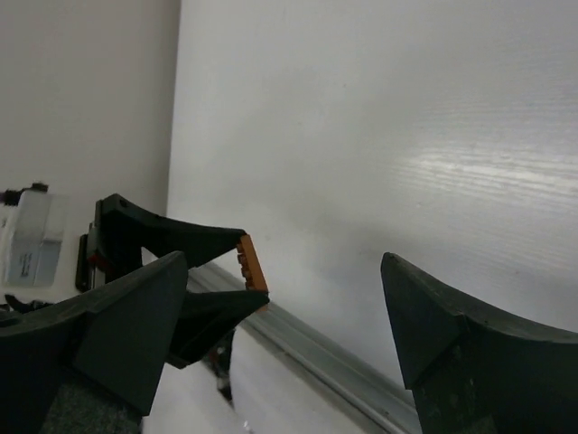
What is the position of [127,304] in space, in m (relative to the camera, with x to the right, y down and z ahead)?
(-0.047, 0.025, 0.098)

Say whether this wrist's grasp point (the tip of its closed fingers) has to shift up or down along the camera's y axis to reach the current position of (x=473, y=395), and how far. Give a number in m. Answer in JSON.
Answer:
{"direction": "down", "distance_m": 0.018}

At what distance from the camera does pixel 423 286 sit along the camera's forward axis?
10.3 cm

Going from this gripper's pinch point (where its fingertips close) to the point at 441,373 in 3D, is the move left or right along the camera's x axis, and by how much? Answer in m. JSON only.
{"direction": "right", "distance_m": 0.042}

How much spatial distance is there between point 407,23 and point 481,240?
205mm

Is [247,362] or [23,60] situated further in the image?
[23,60]

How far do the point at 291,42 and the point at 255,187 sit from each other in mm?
200

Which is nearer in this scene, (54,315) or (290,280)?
(54,315)

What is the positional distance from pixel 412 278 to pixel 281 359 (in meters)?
0.401

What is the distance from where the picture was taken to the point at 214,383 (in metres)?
0.621

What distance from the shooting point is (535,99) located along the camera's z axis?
24.4 cm

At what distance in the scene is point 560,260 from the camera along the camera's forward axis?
0.764ft

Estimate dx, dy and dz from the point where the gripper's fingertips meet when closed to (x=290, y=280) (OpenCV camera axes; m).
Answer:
(-0.003, 0.066, 0.306)

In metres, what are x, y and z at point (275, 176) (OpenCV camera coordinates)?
(-0.028, -0.050, 0.476)

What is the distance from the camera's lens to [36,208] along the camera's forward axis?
0.637 feet

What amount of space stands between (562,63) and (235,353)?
0.529 metres

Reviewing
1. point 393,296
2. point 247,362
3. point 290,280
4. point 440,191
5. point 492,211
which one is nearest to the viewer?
point 393,296

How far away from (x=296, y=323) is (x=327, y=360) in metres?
0.061

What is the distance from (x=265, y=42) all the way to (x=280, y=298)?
0.355 meters

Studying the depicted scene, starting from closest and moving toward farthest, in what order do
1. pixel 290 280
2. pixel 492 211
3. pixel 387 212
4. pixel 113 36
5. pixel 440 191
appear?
pixel 492 211, pixel 440 191, pixel 387 212, pixel 290 280, pixel 113 36

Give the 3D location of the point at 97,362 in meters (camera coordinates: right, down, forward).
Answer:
(-0.047, 0.035, 0.083)

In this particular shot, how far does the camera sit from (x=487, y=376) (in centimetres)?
6.6

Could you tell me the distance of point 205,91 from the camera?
0.640 metres

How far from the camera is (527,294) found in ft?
0.812

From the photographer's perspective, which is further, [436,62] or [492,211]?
[436,62]

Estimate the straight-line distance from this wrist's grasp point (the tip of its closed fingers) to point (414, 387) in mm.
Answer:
68

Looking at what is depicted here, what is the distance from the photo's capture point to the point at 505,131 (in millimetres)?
259
